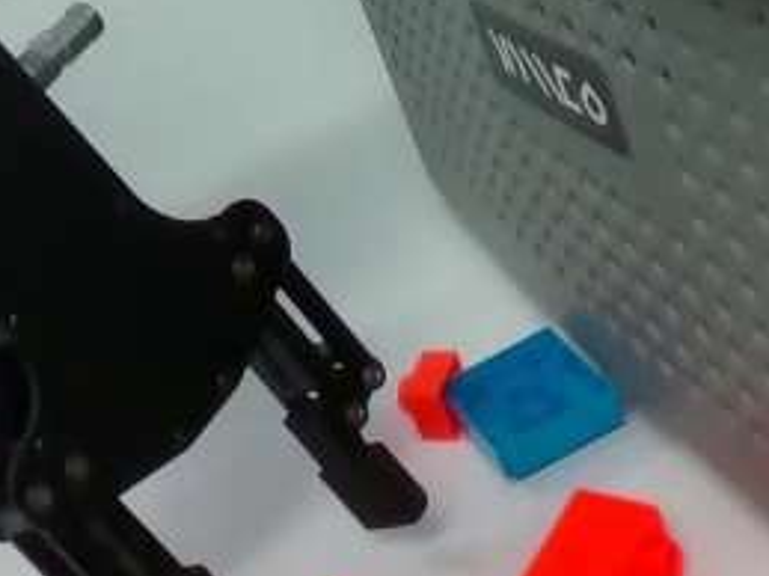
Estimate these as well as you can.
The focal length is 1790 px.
Planning a pinch grasp on the blue block: how wide is it?
A. 9.3 cm B. 16.1 cm C. 5.4 cm D. 3.1 cm
Answer: D. 3.1 cm
